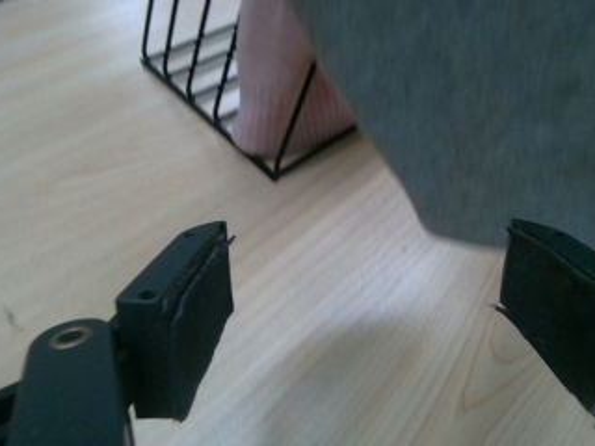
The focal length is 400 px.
nearer the camera? the spot at pixel x=160, y=196 or the spot at pixel x=101, y=56

The spot at pixel x=160, y=196.

How much is the distance from the spot at pixel x=367, y=357 to the spot at pixel x=101, y=56? In centimetres, please. No need to be exact.

Approximately 29cm.

What distance separates the spot at pixel x=160, y=196 from the spot at pixel x=530, y=261? In centimetres, please. No need to be exact.

Approximately 19cm.

I want the one farther from the camera, the spot at pixel x=530, y=261 or the spot at pixel x=253, y=30.

The spot at pixel x=253, y=30.

Distance of the spot at pixel x=367, y=357 from the lens? In centimetres, please. No need to be exact.

Approximately 18cm.

Tell me how far into the scene the spot at pixel x=64, y=136 sits, measured from the camera. In centimetres, please. No need to be exact.

Approximately 26cm.

Tell me the distance between the camera and the spot at pixel x=264, y=23. In centimetres, please. No need to be exact.

Approximately 19cm.

Find the real distance, not the image one, between the spot at pixel x=64, y=136 and the spot at pixel x=264, y=23. In centimetres, please. No need to be exact.

Approximately 15cm.

